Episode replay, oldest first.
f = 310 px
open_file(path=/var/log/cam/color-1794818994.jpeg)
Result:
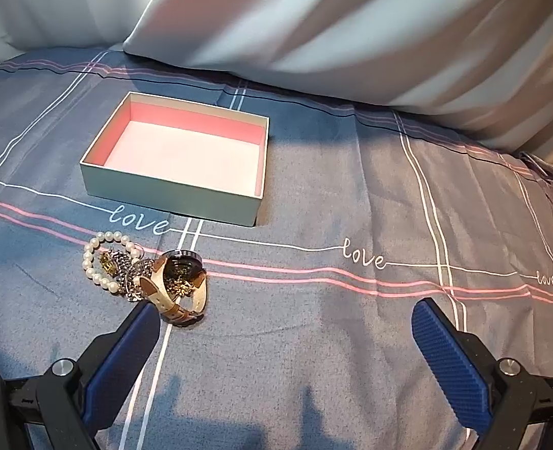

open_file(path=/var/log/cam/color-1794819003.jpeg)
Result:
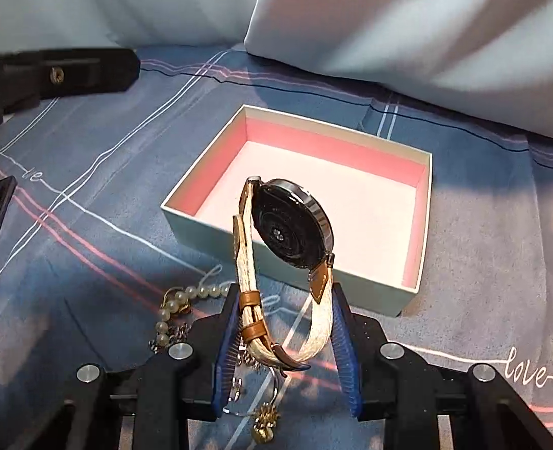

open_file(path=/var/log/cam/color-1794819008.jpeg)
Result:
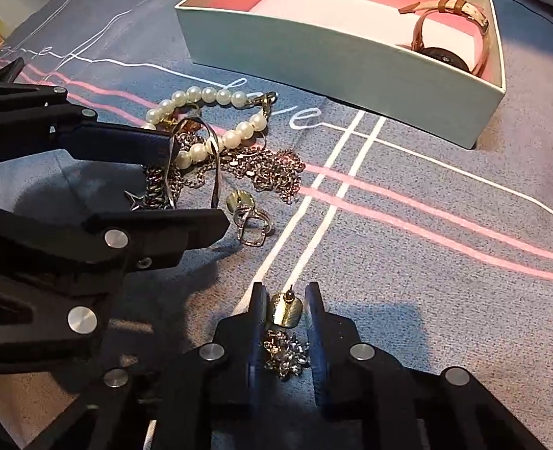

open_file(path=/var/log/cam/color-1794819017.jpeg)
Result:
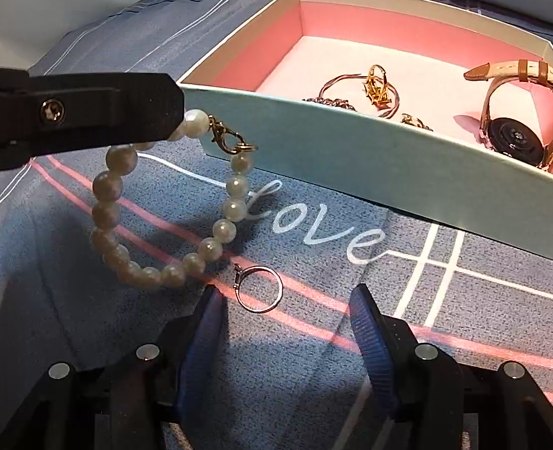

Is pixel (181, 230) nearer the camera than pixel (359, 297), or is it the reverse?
pixel (359, 297)
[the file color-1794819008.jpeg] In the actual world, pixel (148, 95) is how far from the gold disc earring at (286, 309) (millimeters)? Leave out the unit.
168
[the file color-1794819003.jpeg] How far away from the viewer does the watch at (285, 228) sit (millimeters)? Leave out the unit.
128
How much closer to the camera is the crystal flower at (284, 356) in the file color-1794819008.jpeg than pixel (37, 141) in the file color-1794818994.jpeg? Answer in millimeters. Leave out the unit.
225
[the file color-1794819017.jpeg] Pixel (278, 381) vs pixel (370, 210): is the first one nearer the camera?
Yes.
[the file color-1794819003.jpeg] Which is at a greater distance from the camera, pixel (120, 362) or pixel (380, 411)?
pixel (120, 362)
